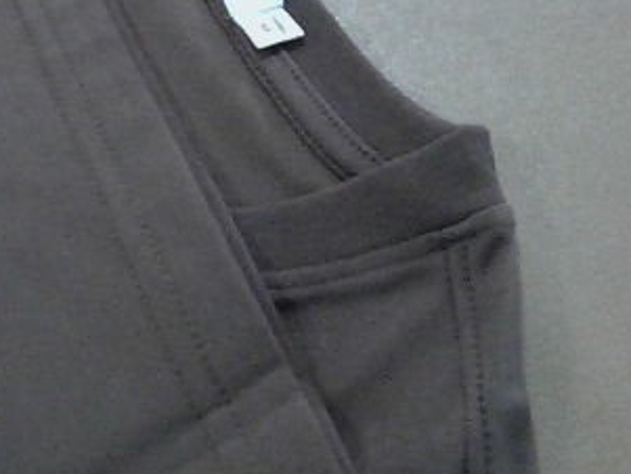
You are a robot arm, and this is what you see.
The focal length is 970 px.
The photo places the point at <233, 248> at a depth of 0.203 meters.
The point at <485, 183> and the point at <608, 300> are 0.034 meters apart.
A straight line from the point at <233, 248> to the point at <311, 227> would be 0.017 meters long.
From the lens, the point at <290, 204> is about 0.206 meters away.
The distance between the lens and the point at <311, 227> is 0.203 meters.
The point at <608, 300> sits 0.192 meters from the camera.
In this image, the depth of the point at <615, 405> is roughly 0.183 meters.
